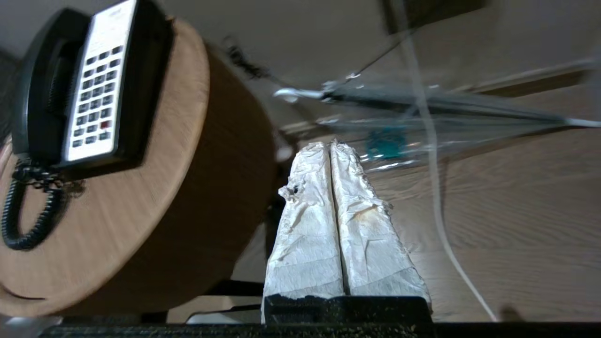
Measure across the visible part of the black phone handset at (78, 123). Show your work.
Actual span ≈ 14.7 cm
Opposite edges: (13, 108), (147, 140)
Span in the image = √((147 − 13)² + (140 − 108)²) = 138 px
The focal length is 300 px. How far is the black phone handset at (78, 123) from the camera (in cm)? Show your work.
Distance = focal length × actual span ÷ span in the image = 300 × 14.7 ÷ 138 = 32.0 cm
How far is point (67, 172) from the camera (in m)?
0.337
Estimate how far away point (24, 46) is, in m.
0.600
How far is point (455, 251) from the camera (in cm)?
70.3
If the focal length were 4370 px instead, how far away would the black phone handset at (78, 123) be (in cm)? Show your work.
Distance = focal length × actual span ÷ span in the image = 4370 × 14.7 ÷ 138 = 465.5 cm
